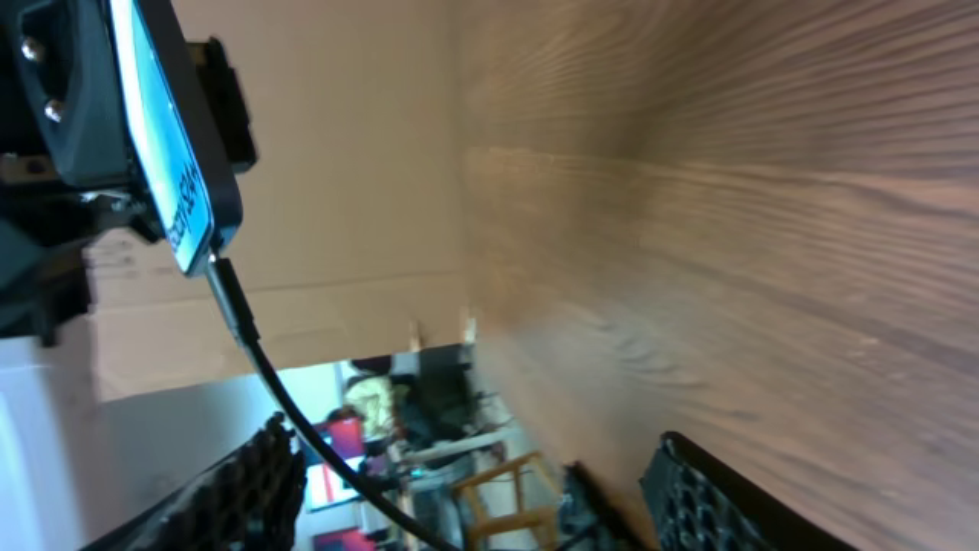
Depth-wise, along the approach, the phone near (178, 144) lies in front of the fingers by 5.5 cm.
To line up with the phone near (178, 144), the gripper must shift left.
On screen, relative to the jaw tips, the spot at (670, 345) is higher.
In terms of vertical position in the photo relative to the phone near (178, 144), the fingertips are further down.
